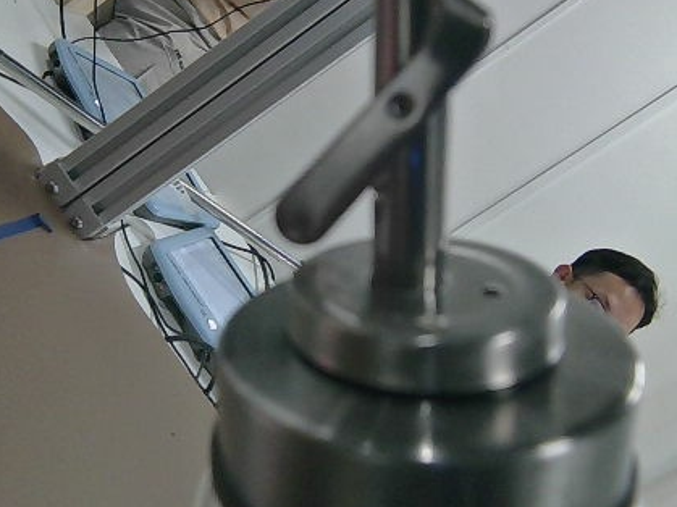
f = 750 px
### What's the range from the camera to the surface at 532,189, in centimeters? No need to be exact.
~248 centimeters

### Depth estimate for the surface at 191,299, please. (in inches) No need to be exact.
~35 inches

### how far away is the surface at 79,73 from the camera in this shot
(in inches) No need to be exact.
~39 inches

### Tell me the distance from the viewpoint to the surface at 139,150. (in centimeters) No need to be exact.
~56 centimeters

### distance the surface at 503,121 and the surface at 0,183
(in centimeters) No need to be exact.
~210 centimeters

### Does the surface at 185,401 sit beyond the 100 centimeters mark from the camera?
no

